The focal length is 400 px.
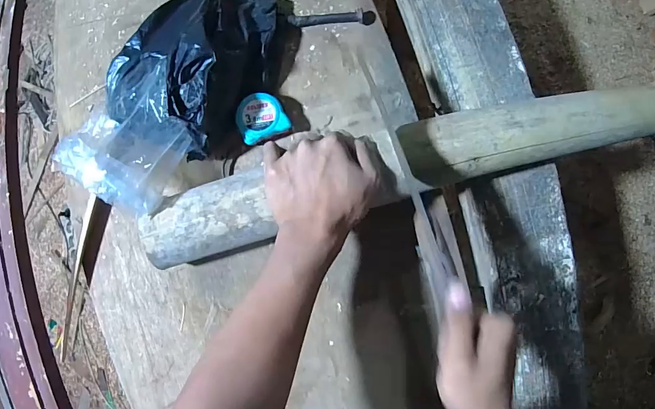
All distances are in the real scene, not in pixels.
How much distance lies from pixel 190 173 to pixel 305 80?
18.5cm

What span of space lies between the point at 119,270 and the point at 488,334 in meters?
0.450

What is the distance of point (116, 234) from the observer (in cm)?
48.2

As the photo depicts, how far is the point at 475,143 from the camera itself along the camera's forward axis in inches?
15.87

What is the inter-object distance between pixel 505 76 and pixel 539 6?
0.825 meters

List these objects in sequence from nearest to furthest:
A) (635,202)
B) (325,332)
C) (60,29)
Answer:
(325,332) < (60,29) < (635,202)

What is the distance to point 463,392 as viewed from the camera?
10.32 inches

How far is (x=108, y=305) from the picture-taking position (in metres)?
0.474

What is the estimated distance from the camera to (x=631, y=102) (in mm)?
404

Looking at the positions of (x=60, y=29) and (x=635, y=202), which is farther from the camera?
(x=635, y=202)

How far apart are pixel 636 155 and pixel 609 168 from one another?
15.8 cm

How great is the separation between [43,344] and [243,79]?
0.543 metres

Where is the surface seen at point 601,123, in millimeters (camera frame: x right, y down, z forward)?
(332, -111, 402)

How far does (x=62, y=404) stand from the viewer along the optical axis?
0.514 meters

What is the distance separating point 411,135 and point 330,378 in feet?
1.002

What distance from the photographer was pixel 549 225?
46.5cm

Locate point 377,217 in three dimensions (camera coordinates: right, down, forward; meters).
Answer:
(0.059, 0.015, 0.470)

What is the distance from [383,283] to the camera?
1.539 ft

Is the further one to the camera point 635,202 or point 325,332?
point 635,202

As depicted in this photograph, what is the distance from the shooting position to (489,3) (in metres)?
0.495

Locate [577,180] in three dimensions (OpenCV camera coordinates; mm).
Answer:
(680, -85, 947)

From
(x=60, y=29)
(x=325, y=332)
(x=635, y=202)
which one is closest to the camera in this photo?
(x=325, y=332)
